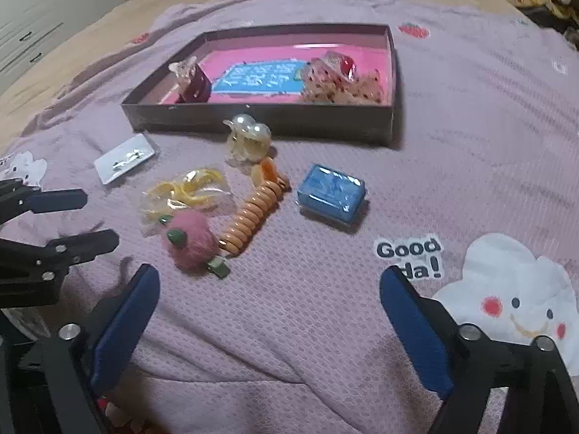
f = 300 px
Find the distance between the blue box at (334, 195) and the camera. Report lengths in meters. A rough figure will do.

0.20m.

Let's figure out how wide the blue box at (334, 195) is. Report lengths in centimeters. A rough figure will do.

4cm.

